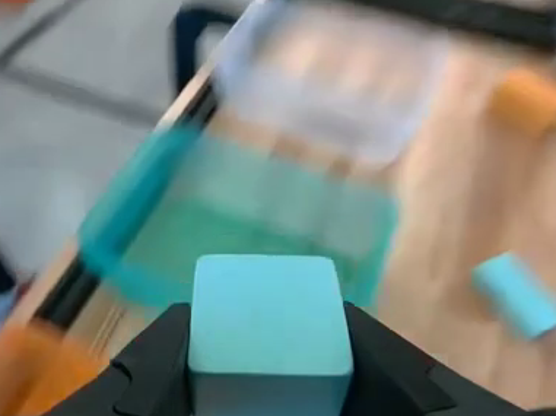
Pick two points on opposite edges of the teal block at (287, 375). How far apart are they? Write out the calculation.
Real span ≈ 2.9 cm
Edge pixels: (190, 375), (350, 375)
Span in the image = 350 - 190 = 160 px
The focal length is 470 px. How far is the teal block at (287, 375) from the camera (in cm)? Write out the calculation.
Depth = focal length × real span / span in the image = 470 × 2.9 / 160 = 8.5 cm
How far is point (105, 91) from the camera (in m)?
1.842
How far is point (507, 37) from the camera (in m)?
0.542
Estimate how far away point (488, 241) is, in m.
0.380
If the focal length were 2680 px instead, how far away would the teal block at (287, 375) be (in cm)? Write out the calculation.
Depth = focal length × real span / span in the image = 2680 × 2.9 / 160 = 48.6 cm
